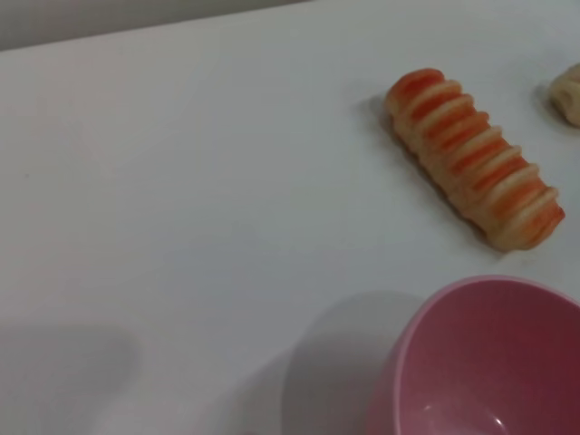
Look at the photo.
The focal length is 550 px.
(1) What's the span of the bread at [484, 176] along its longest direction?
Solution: 14.4 cm
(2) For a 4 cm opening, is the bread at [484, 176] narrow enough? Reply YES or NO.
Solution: NO
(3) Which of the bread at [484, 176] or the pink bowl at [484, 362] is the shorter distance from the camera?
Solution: The pink bowl
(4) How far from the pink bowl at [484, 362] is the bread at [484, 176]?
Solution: 13.2 cm
